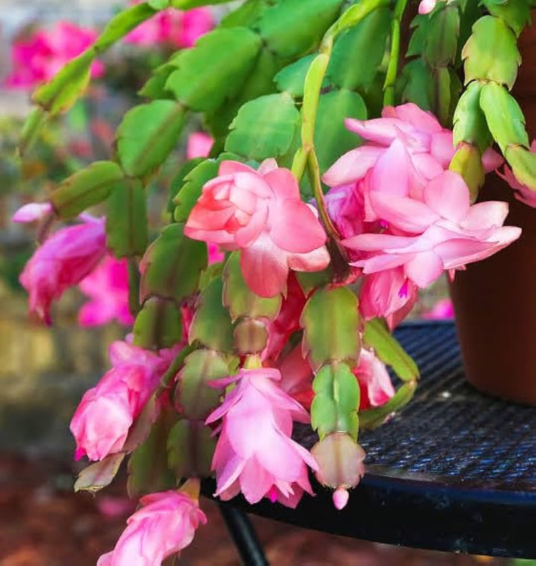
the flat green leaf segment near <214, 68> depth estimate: 633 mm
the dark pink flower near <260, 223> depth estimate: 513 mm
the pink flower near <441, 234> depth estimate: 528 mm
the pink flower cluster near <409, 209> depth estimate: 531 mm
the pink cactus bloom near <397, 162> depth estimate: 547 mm
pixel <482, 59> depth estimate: 568 mm
